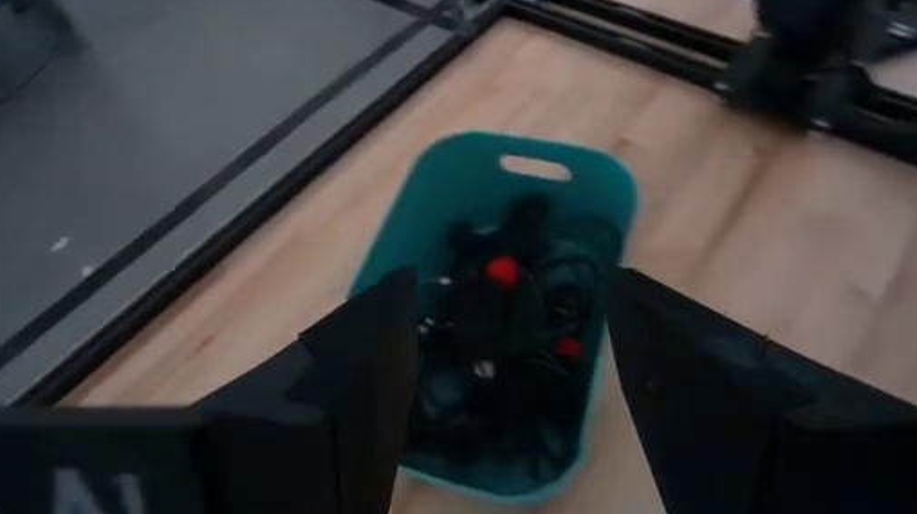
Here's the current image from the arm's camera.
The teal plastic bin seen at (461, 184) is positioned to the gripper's left.
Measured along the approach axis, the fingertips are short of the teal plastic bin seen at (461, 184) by seventeen inches.
